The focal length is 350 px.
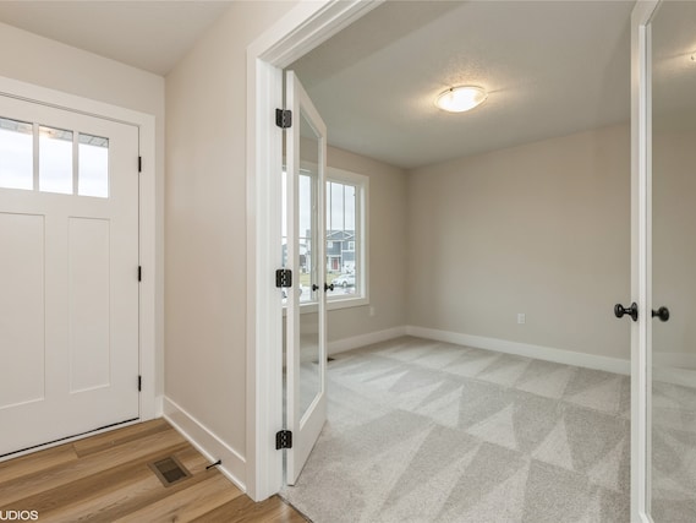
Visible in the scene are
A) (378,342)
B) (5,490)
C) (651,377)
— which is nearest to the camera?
(651,377)

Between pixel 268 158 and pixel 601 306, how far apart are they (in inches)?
144

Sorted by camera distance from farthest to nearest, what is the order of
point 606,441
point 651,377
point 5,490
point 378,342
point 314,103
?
1. point 378,342
2. point 314,103
3. point 606,441
4. point 5,490
5. point 651,377

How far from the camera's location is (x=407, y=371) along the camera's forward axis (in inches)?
137

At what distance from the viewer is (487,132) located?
3688 millimetres

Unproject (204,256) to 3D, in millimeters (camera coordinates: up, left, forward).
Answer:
(28, 835, 2020)

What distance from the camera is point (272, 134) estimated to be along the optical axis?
5.28 feet

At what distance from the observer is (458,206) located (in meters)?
4.63

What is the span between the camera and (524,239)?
4129 mm

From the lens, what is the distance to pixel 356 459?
1.95m

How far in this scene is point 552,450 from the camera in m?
2.11

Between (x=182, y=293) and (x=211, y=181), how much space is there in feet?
2.52

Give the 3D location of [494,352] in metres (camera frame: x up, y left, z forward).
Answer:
(-1.06, -1.71, 4.24)

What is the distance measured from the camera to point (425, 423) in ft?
7.91

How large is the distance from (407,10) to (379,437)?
2410 mm

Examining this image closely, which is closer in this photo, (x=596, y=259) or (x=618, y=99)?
(x=618, y=99)

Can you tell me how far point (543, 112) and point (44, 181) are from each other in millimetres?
3792

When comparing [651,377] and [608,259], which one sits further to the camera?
[608,259]

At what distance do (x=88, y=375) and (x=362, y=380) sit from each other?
209 centimetres

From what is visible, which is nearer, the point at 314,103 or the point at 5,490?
the point at 5,490

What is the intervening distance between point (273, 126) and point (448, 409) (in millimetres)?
2262

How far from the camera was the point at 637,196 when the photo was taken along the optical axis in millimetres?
1343

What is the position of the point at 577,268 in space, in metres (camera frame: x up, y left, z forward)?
(-0.08, -2.37, 3.79)
